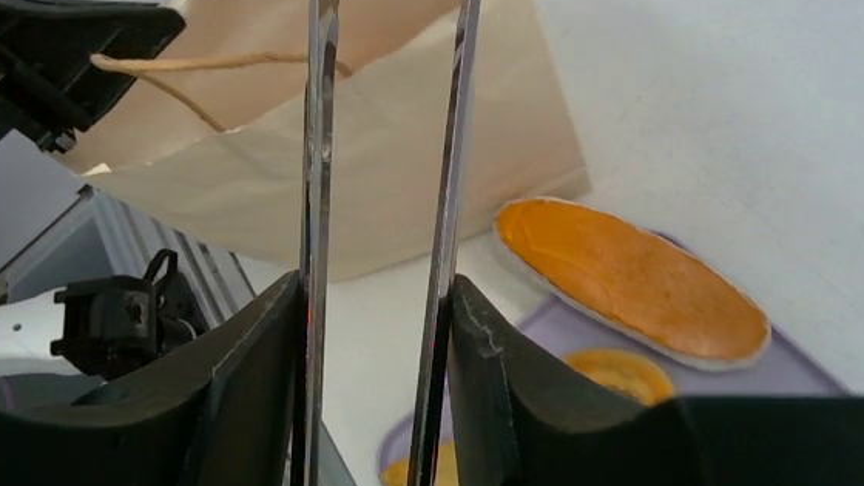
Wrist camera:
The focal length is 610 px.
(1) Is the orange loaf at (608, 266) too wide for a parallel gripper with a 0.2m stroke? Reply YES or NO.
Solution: NO
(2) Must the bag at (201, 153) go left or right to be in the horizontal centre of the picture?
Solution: right
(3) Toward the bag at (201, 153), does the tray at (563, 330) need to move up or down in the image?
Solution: up
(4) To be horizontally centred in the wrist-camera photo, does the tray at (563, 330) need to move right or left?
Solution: left
